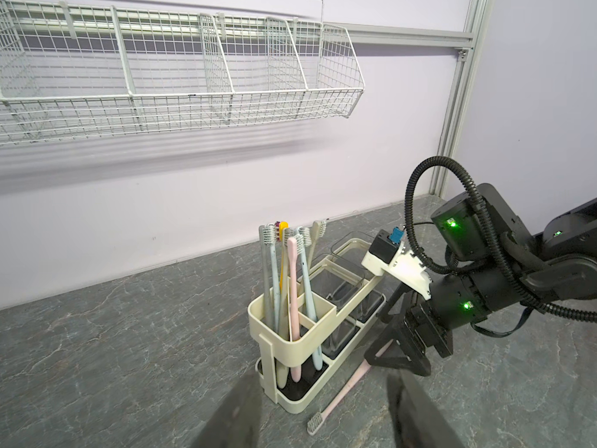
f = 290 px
Query: Find the distance between the spot at (308, 79) and the camera.
(A) 1.116m
(B) 0.315m
(C) 0.593m
(D) 2.100m
Result: (C)
Query: Of the spot at (60, 74) and the spot at (436, 379), which is a longer way from the camera?
(A) the spot at (60, 74)
(B) the spot at (436, 379)
Result: (A)
Query: Tell me the distance from the camera to the spot at (343, 399).
(A) 0.187m
(B) 0.360m
Result: (B)
Query: Please tell me the depth of the spot at (104, 164) as seen from the camera.
(A) 0.519m
(B) 0.952m
Result: (A)
Query: Guess how far the spot at (516, 165) is from the lens.
(A) 0.681m
(B) 0.345m
Result: (A)
